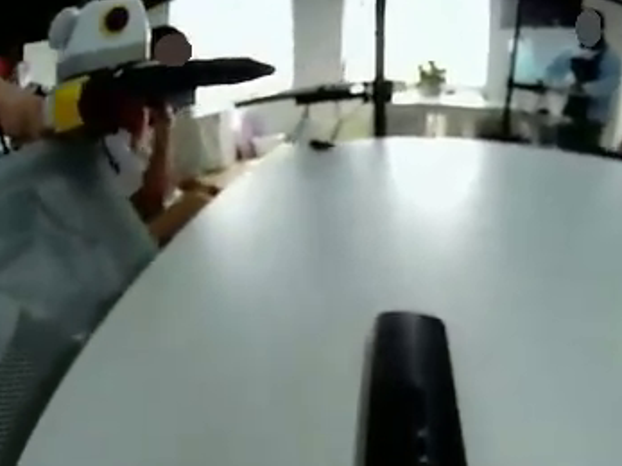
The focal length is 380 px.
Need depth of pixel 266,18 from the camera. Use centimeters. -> Maybe 343.2 centimeters.
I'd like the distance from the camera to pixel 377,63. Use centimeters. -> I'd say 88.4 centimeters.
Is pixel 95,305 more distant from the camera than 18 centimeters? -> yes
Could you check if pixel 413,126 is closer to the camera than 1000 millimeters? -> no
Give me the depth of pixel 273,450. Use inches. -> About 5.4 inches.
